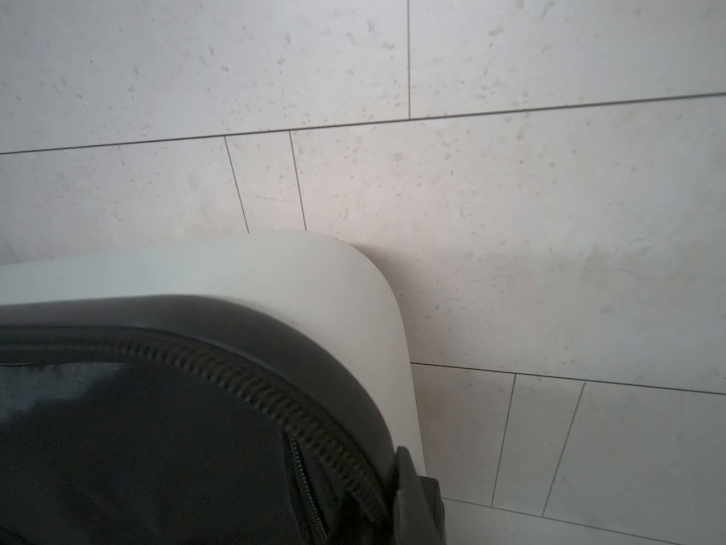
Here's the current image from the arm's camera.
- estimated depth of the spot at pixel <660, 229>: 13.3 centimetres
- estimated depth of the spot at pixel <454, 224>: 15.5 centimetres
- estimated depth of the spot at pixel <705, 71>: 11.2 centimetres
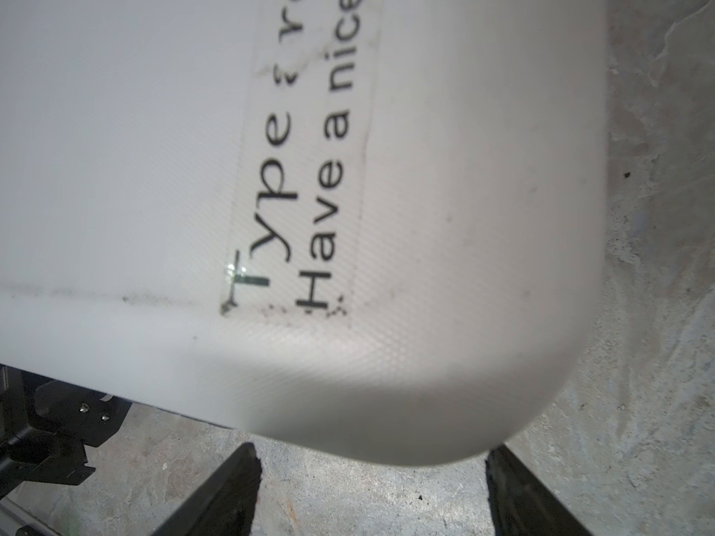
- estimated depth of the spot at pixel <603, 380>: 20.2 centimetres
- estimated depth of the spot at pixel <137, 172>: 9.3 centimetres
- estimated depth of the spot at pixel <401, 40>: 6.4 centimetres
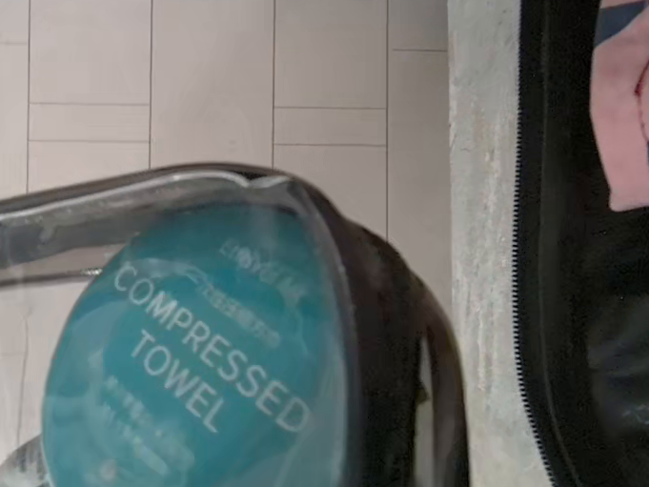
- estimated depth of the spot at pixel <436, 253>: 75.0 centimetres
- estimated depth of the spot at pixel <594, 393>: 24.0 centimetres
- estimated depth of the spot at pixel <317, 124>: 73.8 centimetres
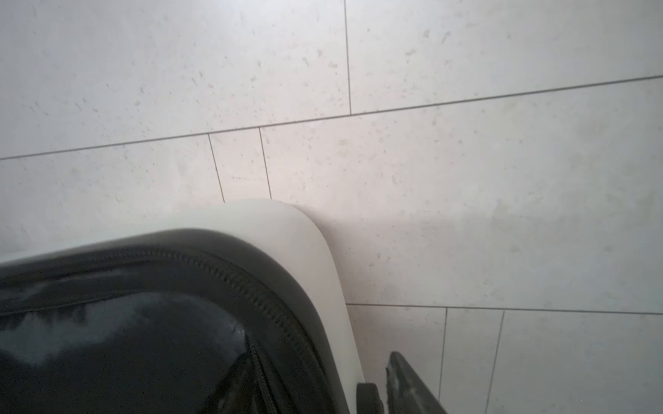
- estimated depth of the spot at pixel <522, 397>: 20.9 centimetres
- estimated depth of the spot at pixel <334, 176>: 17.0 centimetres
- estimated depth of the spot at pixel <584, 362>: 19.2 centimetres
